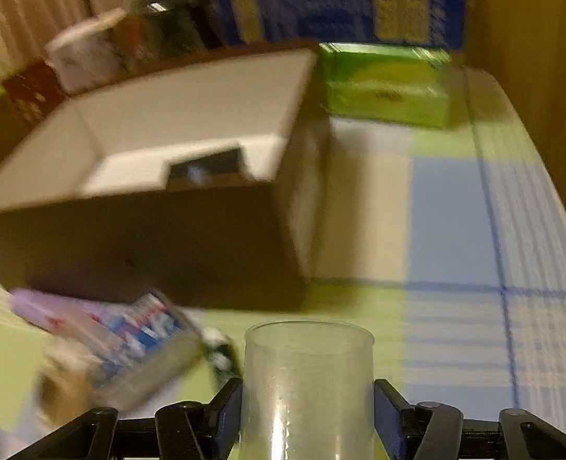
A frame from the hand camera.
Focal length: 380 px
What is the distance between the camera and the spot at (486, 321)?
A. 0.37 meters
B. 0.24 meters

B.

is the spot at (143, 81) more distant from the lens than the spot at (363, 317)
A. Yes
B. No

A.

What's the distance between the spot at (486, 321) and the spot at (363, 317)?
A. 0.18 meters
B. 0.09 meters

B.

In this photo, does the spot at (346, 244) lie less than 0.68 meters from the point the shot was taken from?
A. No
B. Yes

B.

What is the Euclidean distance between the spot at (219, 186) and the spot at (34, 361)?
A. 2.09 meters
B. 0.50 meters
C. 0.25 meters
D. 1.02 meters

C.

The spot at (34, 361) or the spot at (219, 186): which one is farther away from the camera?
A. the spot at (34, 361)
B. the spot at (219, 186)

A.

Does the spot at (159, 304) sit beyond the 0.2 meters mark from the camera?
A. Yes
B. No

A.

